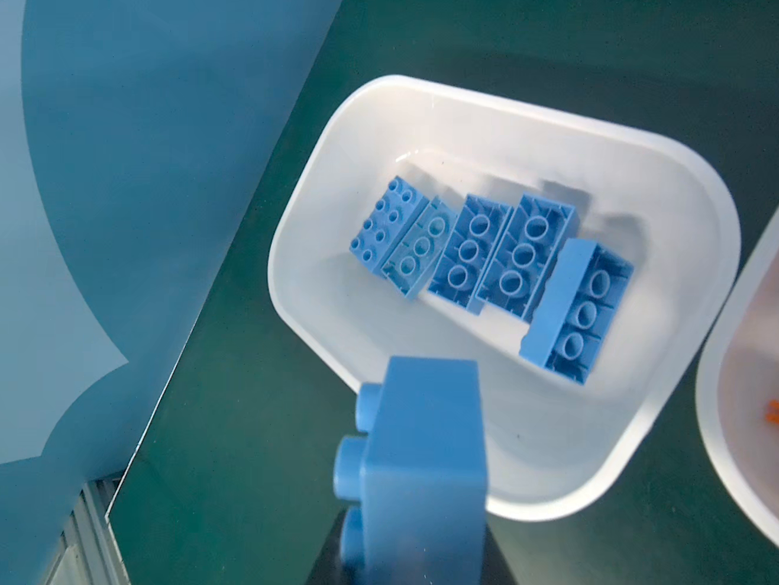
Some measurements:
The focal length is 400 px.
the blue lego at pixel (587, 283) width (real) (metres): 0.04
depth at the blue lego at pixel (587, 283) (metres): 0.19
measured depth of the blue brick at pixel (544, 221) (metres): 0.22
